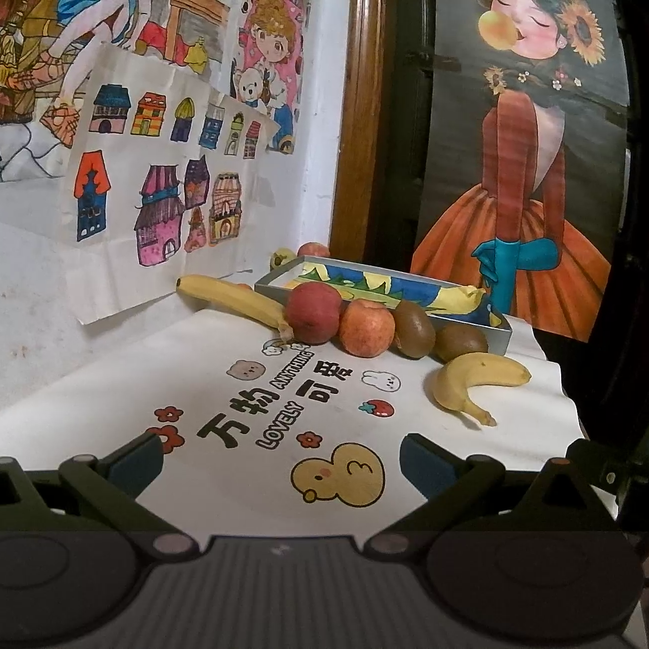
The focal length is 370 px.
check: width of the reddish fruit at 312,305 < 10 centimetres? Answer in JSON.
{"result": true}
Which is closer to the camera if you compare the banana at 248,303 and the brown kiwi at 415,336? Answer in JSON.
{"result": "brown kiwi"}
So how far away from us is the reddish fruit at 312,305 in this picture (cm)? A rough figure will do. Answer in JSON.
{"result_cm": 40}
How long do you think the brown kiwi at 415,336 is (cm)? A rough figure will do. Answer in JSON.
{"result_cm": 6}
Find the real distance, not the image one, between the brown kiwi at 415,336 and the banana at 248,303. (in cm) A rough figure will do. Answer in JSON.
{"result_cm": 20}
